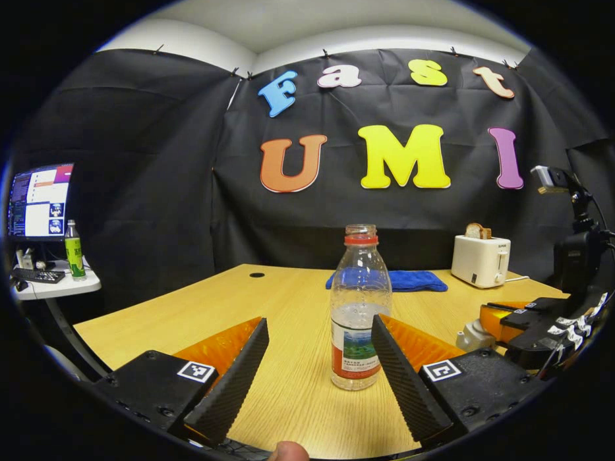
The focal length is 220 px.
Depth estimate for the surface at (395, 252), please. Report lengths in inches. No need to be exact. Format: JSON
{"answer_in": 28}
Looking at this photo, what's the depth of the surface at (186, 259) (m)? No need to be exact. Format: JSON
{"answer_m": 0.82}
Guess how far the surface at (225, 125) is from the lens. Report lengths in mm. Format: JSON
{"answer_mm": 968}
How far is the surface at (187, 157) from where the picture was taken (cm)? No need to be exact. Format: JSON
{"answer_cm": 82}
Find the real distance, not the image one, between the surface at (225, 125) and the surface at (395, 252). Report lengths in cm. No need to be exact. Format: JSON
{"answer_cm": 111}
